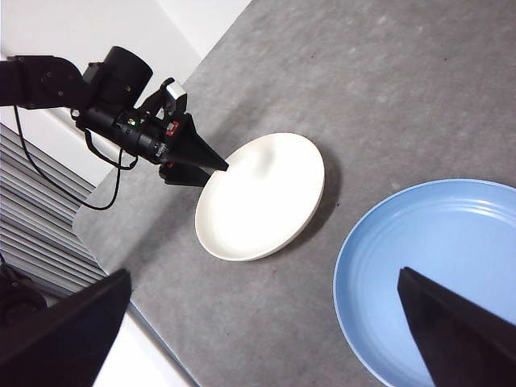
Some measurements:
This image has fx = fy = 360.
> I need to know whether the white plate at (255, 205) is less than 80 cm from the hand's fingertips. Answer yes or no.
yes
> how far ahead of the gripper tips is the blue plate at (447, 229) along its axis
(Unit: cm) Digits only.
19.9
> What lateral offset do the fingertips have to make up to be aligned with the blue plate at (447, 229), in cm? Digits only. Positive means right.
+16.9
